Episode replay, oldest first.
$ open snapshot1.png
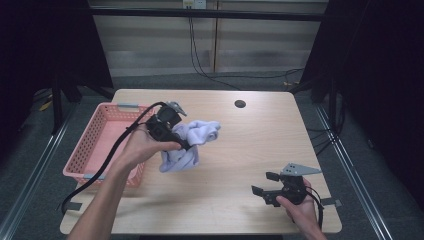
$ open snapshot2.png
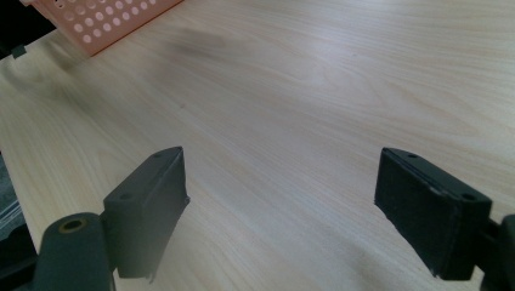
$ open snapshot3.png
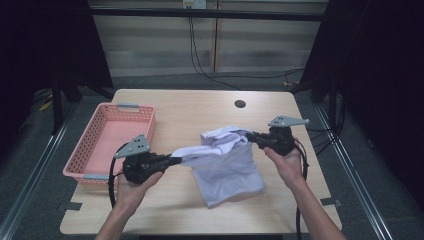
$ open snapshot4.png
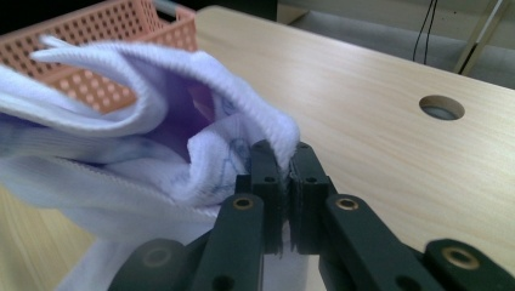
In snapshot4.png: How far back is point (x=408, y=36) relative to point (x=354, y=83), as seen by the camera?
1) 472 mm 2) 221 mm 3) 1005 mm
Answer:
3
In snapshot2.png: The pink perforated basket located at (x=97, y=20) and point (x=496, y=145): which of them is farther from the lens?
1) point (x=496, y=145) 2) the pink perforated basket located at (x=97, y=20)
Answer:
2
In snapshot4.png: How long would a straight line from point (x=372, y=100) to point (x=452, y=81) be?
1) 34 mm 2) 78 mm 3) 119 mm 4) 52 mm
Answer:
3
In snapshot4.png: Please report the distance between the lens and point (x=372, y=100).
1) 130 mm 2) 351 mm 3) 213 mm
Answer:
2
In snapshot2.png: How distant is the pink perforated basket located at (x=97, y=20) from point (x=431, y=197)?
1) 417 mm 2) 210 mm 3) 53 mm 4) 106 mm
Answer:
1
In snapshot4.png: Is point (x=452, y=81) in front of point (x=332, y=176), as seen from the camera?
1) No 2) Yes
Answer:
1
